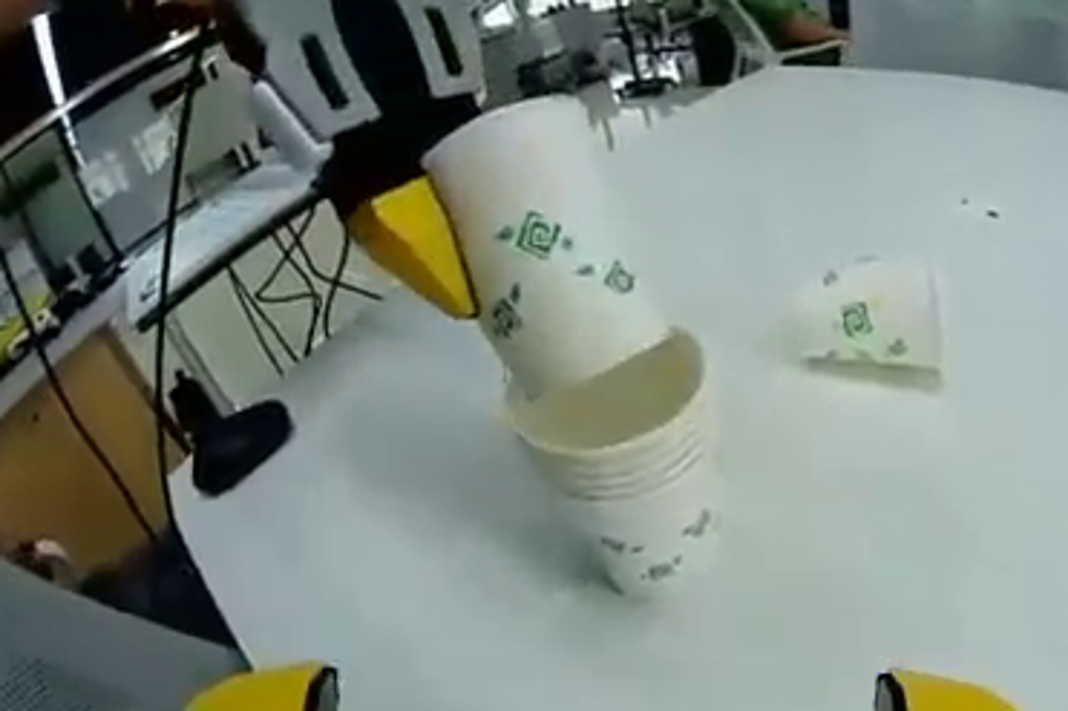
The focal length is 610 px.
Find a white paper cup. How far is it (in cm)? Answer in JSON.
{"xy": [562, 309], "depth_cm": 17.8}
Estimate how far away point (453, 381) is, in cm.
43.5
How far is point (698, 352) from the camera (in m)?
0.218
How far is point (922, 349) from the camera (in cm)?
29.6
